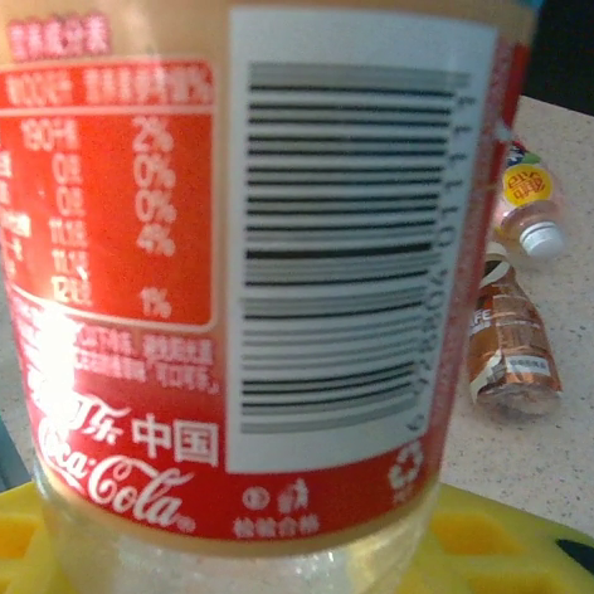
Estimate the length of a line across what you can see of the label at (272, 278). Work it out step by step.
True span ≈ 5.6 cm
Opposite edges: (3, 266), (473, 288)
Span in the image = √((473 - 3)² + (288 - 266)²) = 471 px
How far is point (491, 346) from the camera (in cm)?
36.5
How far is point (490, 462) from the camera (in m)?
0.372
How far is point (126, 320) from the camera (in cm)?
5.0
